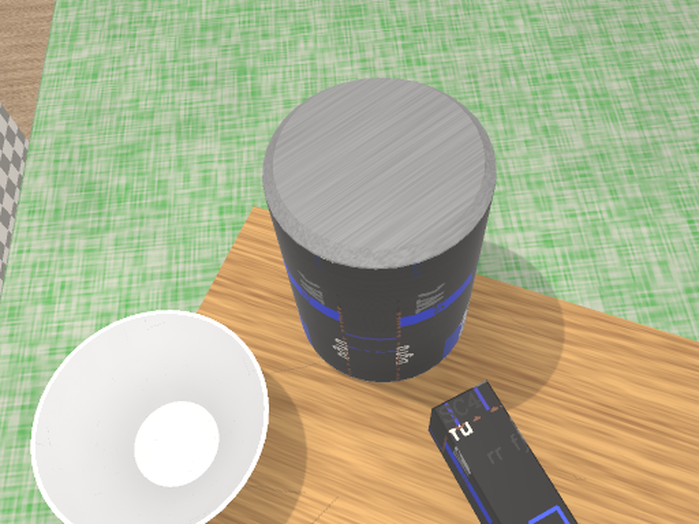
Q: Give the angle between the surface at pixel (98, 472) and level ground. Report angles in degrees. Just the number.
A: 54
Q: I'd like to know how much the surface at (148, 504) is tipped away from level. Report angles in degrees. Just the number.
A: 54
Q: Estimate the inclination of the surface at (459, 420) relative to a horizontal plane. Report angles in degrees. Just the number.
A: 0
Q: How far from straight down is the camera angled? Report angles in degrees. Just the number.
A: 29
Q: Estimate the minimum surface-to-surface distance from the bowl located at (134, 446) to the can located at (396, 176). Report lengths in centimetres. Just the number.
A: 2.5
